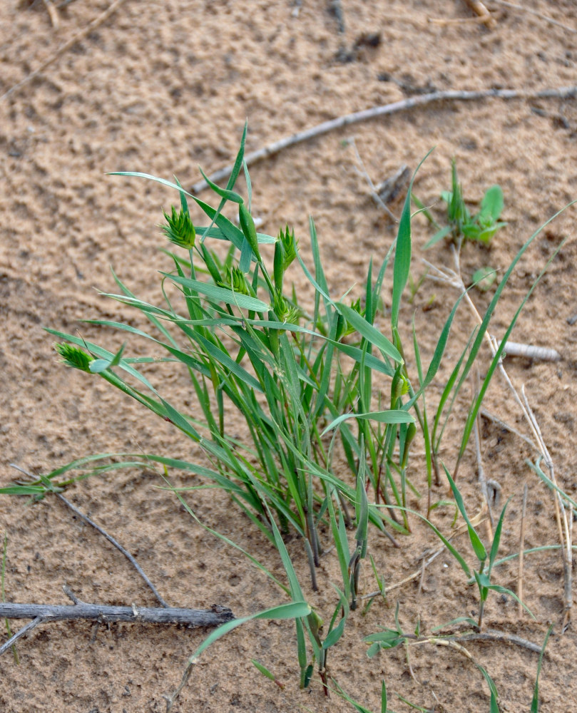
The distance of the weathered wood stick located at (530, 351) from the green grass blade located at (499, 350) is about 98 millimetres.
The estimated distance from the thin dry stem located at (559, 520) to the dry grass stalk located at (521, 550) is 20 millimetres.
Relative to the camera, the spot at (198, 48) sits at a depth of 558 millimetres.
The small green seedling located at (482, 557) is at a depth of 323 millimetres.
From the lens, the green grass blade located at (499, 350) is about 329 millimetres away.
